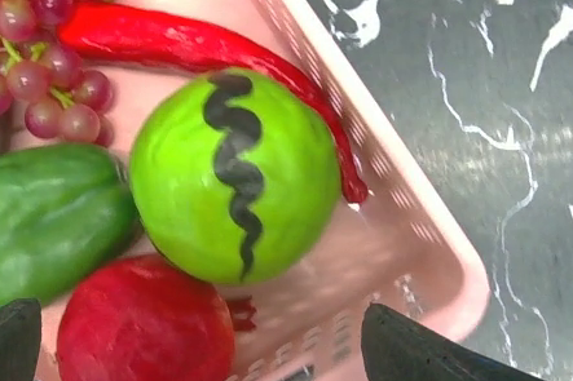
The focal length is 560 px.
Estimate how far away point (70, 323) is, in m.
0.221
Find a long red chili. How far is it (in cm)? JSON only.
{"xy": [115, 32], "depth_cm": 24.0}
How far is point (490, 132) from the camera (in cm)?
23.4
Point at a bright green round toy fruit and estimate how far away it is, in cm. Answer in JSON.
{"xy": [234, 164], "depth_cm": 18.2}
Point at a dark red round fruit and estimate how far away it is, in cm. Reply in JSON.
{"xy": [146, 336], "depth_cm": 20.8}
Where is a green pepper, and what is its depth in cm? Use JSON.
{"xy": [29, 217], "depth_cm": 22.6}
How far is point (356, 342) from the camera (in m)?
0.192
